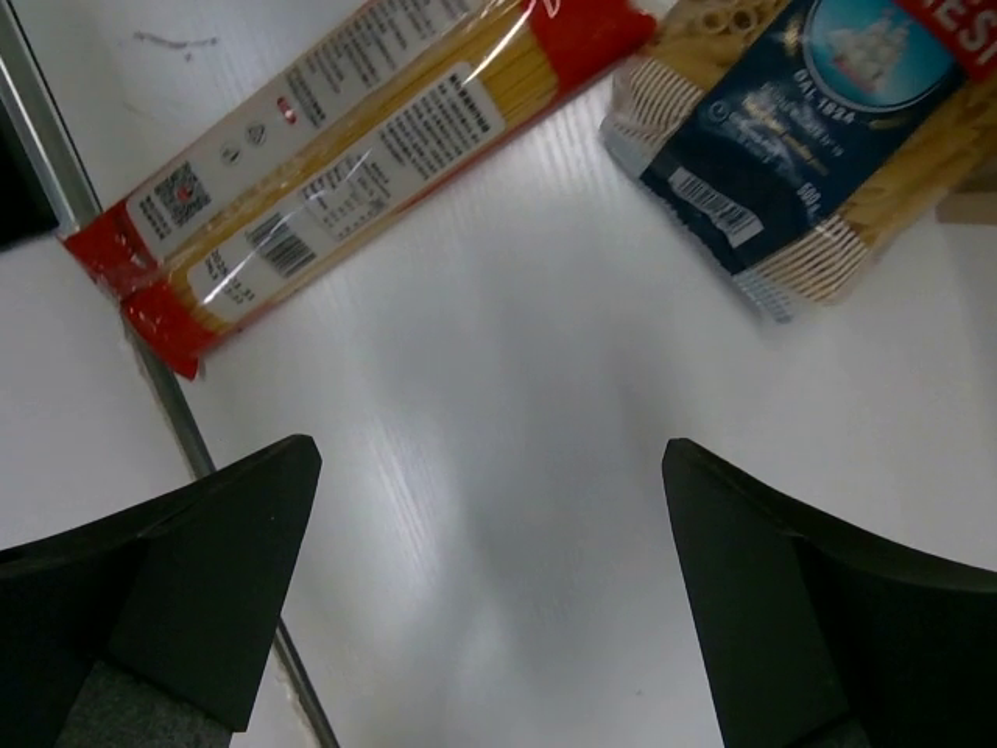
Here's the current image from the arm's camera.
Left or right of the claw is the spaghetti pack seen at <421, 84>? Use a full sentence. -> Relative to the gripper, the spaghetti pack seen at <421, 84> is on the left.
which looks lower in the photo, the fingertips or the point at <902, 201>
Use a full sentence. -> The fingertips are lower in the photo.
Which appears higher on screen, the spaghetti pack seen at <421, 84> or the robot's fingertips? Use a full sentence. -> In the photo, the spaghetti pack seen at <421, 84> appears higher than the robot's fingertips.
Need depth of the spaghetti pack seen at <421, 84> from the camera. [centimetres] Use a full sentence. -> The spaghetti pack seen at <421, 84> has a depth from the camera of 25.5 cm.
